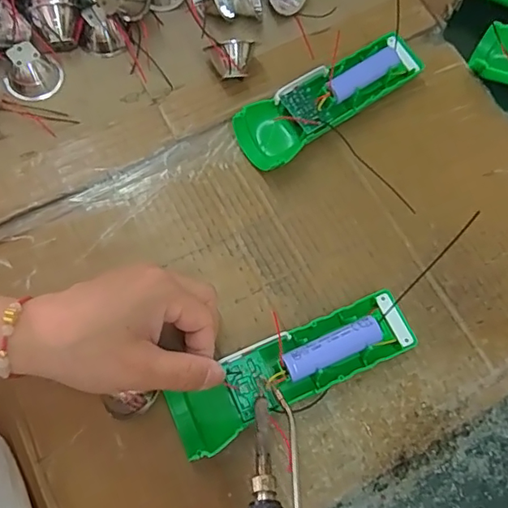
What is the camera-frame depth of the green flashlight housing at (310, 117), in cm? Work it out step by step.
Edges: (239, 146), (415, 54)
Actual span across the line of sight ≈ 15.8 cm
Apparent span = √((415 − 239)² + (146 − 54)²) = 199 px
Focal length ≈ 510 px
Depth = focal length × actual span ÷ apparent span = 510 × 15.8 ÷ 199 = 40.5 cm
